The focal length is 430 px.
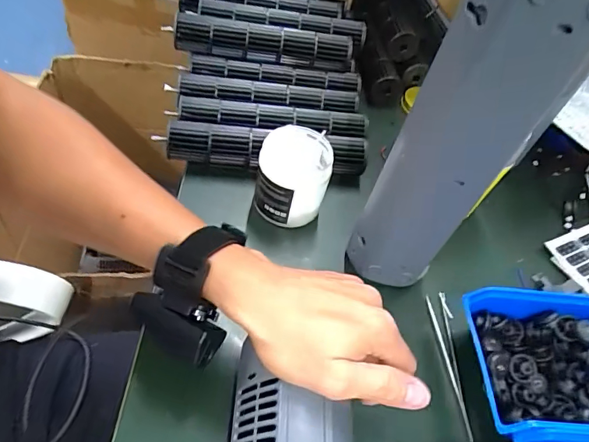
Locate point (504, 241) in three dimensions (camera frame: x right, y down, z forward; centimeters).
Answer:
(24.9, 2.4, 51.1)

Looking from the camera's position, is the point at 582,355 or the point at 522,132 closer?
the point at 522,132

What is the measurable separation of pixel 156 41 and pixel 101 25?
0.161m

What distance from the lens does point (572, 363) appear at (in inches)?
15.22

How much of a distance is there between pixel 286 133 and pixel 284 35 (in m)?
0.194

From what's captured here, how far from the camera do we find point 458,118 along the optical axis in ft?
1.059

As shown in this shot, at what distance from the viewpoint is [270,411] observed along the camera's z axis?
10.97 inches

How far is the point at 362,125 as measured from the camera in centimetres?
53.7

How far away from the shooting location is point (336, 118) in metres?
0.542

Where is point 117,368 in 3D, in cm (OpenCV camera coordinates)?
(-19.5, 16.2, 47.2)

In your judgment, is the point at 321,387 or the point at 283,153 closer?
the point at 321,387

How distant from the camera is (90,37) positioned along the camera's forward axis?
1241 millimetres

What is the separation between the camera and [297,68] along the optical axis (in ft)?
1.924

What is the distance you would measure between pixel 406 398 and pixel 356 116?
364 mm

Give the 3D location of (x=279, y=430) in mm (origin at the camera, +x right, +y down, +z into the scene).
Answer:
(-9, 130, 267)

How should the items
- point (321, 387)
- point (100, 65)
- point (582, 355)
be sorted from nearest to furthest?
point (321, 387) → point (582, 355) → point (100, 65)

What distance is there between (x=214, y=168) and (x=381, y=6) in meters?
0.427

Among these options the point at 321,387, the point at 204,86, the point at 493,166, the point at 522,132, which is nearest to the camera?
the point at 321,387

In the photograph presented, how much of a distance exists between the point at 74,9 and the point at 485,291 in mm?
1302

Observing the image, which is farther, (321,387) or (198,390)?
(198,390)

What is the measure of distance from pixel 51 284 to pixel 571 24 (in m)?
0.521

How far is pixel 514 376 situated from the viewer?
1.233ft

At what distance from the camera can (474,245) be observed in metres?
0.507
